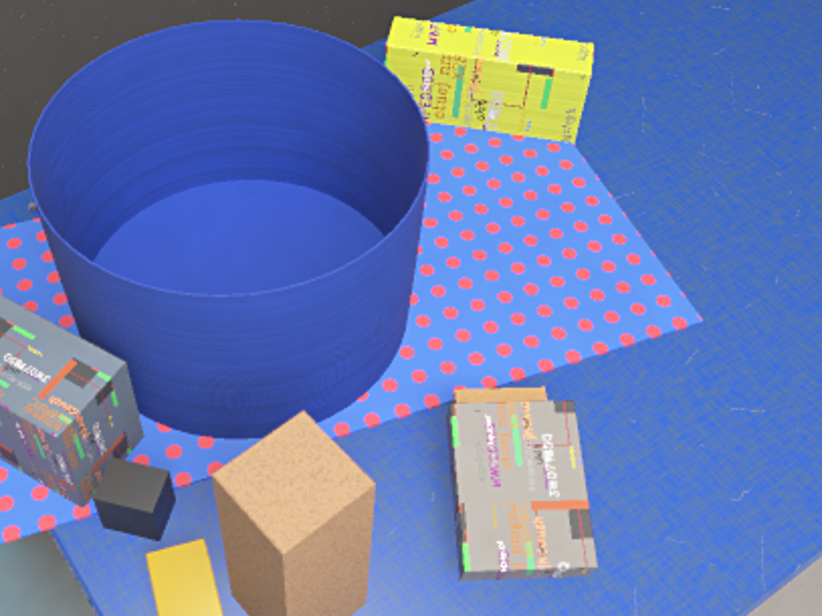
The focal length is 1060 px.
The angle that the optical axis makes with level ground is 51 degrees.
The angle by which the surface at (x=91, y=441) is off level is 90 degrees.
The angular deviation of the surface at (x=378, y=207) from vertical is 2 degrees.
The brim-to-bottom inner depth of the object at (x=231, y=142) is 0.13 metres.
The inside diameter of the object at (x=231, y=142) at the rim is 0.22 metres.
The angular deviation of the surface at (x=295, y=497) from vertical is 90 degrees.
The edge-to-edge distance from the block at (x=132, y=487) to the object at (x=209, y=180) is 0.04 metres.
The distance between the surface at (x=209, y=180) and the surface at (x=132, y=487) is 0.26 metres.
